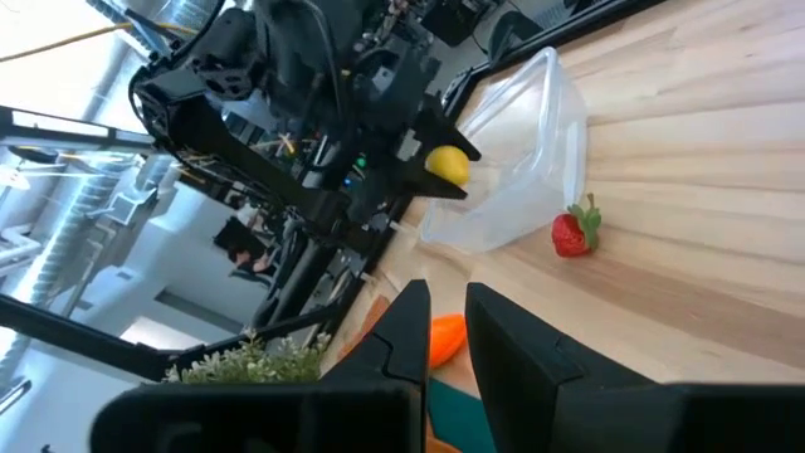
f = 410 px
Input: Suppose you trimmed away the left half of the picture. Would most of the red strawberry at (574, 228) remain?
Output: Yes
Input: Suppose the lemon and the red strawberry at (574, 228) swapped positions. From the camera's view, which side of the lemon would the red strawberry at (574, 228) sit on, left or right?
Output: Left
